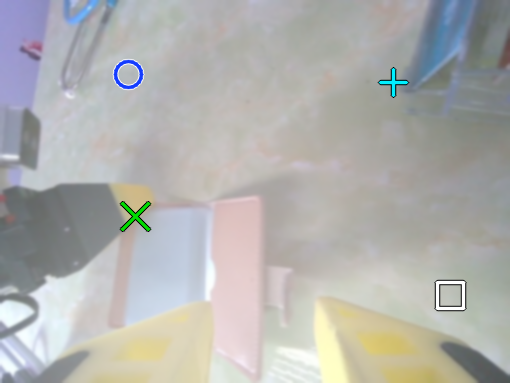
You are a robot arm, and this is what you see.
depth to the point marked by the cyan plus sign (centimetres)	17.7
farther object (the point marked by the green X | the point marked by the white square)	point marked by the green X
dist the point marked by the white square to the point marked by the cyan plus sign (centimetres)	11.7
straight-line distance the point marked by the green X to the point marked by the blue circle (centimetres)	19.5
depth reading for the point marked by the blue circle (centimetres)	35.2
